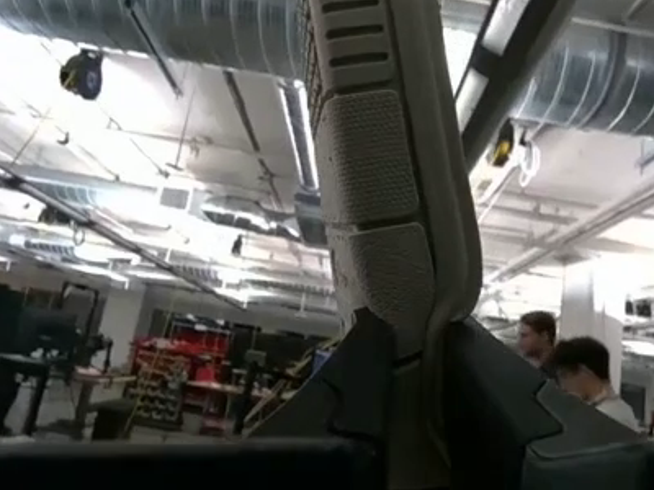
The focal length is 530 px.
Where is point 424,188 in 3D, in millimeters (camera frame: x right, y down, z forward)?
(19, -11, 99)

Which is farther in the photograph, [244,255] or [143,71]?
[244,255]

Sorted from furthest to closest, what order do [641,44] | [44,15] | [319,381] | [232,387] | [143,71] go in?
[232,387], [143,71], [44,15], [641,44], [319,381]

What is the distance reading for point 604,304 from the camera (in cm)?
441.7

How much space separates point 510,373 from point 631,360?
5755mm

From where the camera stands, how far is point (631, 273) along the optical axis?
15.127 ft

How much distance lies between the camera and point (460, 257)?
97 mm

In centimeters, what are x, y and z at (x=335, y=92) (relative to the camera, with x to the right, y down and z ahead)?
(0.2, -3.0, 10.3)

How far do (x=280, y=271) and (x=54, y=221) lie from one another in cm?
231.4

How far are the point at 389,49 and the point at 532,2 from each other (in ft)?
5.122

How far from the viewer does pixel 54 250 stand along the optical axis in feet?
18.963

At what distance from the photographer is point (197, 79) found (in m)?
3.611

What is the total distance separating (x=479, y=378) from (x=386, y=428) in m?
0.016

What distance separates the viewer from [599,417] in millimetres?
62

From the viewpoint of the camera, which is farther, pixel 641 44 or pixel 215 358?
pixel 215 358

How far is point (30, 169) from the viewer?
5.231 metres

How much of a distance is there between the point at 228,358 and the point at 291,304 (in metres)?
0.845

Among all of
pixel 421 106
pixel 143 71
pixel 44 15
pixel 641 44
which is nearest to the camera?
pixel 421 106

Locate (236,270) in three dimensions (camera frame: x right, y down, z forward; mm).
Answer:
(-952, 272, 5756)

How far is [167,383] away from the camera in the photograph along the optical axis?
549.1 centimetres

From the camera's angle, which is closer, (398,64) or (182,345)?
(398,64)

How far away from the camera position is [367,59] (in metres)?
0.102

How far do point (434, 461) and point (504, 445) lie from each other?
0.99 inches
